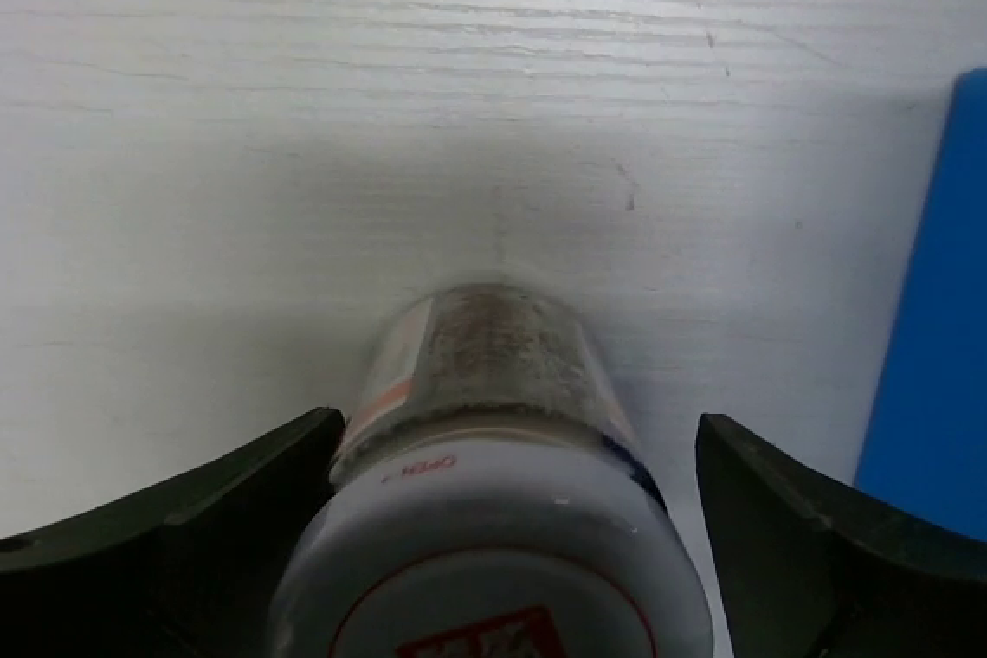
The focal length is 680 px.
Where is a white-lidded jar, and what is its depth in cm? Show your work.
Position in the image: (490, 599)
Edges: (314, 522), (669, 522)
Size in the image = 669 - 314 = 355 px
Physical size ≈ 4.6 cm
Distance from the camera = focal length × physical size / size in the image = 680 × 4.6 / 355 = 8.8 cm
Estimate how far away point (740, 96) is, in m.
0.16
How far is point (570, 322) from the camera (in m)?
0.16
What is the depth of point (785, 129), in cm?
16.1
